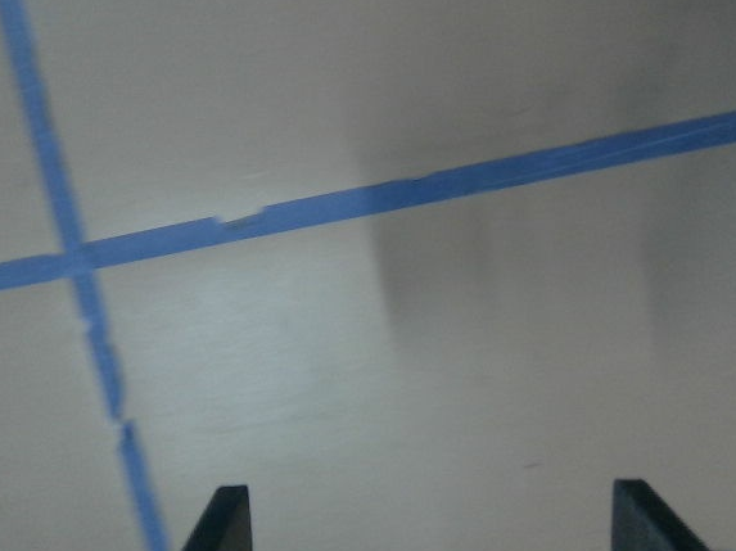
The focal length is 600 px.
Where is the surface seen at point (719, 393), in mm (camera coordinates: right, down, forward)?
(126, 42, 210)

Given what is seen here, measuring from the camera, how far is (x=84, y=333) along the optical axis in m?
0.22

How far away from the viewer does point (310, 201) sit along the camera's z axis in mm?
206

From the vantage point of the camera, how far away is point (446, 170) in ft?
0.66

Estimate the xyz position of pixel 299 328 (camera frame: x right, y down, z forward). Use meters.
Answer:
(-0.025, 0.019, 0.216)

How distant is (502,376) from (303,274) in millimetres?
81

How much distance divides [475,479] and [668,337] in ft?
0.29

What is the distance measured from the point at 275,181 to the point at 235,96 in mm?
30

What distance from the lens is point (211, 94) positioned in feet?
0.66

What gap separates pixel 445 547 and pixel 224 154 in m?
0.17

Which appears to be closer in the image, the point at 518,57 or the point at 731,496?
the point at 518,57

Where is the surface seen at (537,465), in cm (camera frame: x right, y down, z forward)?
(6.4, 7.1, 22.1)

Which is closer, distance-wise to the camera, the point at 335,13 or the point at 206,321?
the point at 335,13

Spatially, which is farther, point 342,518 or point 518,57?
point 342,518

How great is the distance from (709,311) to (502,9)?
0.12 metres

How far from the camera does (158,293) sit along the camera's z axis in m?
0.22

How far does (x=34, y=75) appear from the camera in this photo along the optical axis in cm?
20.4

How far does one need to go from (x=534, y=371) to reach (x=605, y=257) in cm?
4.7

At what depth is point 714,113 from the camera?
0.623 feet

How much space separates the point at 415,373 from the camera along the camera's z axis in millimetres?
217

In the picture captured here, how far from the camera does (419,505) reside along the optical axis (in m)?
0.23
